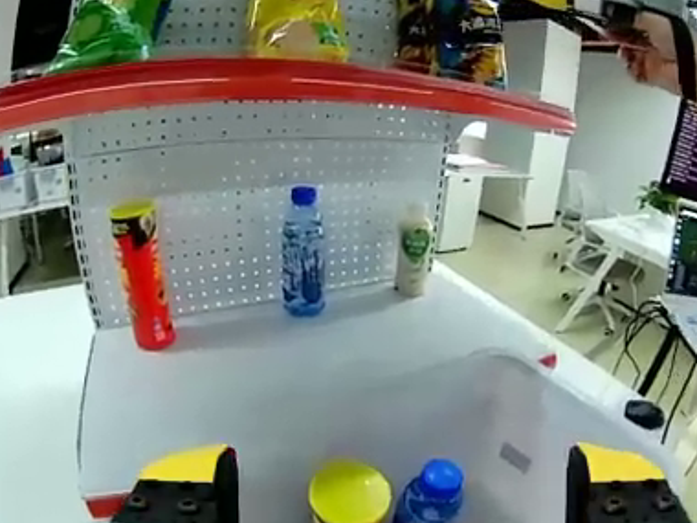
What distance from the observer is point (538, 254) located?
11.678ft

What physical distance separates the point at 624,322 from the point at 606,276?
62.4cm

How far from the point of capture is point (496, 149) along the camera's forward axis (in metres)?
4.317

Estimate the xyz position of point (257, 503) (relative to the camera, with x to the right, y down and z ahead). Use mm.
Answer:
(-96, 233, 317)

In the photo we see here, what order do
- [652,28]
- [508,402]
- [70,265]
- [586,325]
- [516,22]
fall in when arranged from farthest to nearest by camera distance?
1. [516,22]
2. [70,265]
3. [586,325]
4. [508,402]
5. [652,28]

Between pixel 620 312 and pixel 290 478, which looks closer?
pixel 290 478

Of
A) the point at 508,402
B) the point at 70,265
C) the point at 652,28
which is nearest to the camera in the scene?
the point at 652,28

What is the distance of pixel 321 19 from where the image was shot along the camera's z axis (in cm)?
36.3

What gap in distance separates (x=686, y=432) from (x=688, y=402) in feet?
0.974

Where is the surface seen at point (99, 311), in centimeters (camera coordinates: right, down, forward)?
(-43.5, 8.2, 56.7)

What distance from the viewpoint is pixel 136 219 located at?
45.3cm

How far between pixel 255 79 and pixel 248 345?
0.392m

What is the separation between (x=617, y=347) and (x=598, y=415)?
7.403 ft

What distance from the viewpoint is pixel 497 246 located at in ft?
12.129

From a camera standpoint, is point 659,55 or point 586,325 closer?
point 659,55

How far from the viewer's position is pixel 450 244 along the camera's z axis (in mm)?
3538

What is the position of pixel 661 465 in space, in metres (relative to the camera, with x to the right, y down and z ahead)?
(0.309, 0.211, 0.255)

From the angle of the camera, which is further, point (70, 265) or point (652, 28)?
point (70, 265)

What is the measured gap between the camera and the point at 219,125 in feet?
1.833

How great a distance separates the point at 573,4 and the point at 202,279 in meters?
0.670

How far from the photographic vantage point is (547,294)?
8.999ft

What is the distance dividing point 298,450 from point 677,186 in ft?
2.677

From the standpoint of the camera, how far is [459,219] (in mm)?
3458
